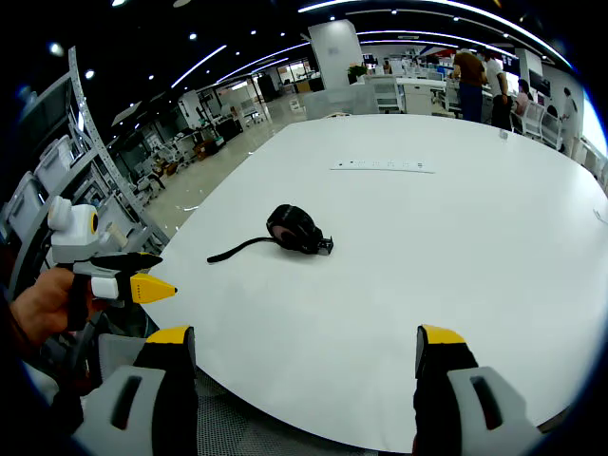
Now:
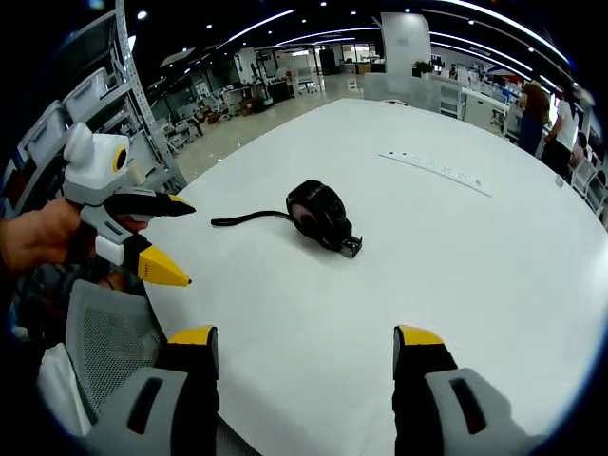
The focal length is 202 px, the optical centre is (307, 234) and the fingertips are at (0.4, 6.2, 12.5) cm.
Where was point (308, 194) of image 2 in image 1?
[282, 215]
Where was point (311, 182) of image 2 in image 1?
[282, 206]
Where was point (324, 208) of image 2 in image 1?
[297, 222]
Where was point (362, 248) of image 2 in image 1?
[334, 245]
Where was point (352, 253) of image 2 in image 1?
[328, 251]
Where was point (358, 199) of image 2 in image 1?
[322, 210]
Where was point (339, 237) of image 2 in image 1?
[315, 242]
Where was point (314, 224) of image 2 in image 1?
[293, 237]
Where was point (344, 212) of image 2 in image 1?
[312, 221]
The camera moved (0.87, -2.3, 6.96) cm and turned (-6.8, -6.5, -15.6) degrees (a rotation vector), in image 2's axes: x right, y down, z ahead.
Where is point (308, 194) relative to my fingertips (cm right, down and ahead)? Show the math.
Match in image 1: (282, 215)
Lens distortion: small
With the camera's turn undone = (282, 215) rotated by (6.8, 6.5, 15.6) degrees = (314, 188)
Disparity in x = 314 - 308 = 6 px, too small to triangulate
Depth by eye: about 24.8 cm
Right of the camera = (x - centre x) * depth / focal length = (308 - 307) * 24.8 / 202 = 0.1 cm
Down from the camera = (y - centre y) * depth / focal length = (194 - 234) * 24.8 / 202 = -4.9 cm
From the fingertips = (right, down, depth) - fingertips = (0.1, -4.9, 24.8) - (0.4, 6.2, 12.5) = (-0.3, -11.1, 12.3) cm
Between the fingers? no
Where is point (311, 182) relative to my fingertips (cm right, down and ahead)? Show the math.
Match in image 1: (282, 206)
Lens distortion: small
With the camera's turn undone = (282, 206) rotated by (6.8, 6.5, 15.6) degrees = (316, 179)
Disparity in x = 316 - 311 = 5 px, too small to triangulate
Depth by eye: about 26.2 cm
Right of the camera: about 0.5 cm
Down from the camera: about -6.9 cm
From the fingertips = (right, down, depth) - fingertips = (0.5, -6.9, 26.2) - (0.4, 6.2, 12.5) = (0.1, -13.1, 13.7) cm
Between the fingers? no
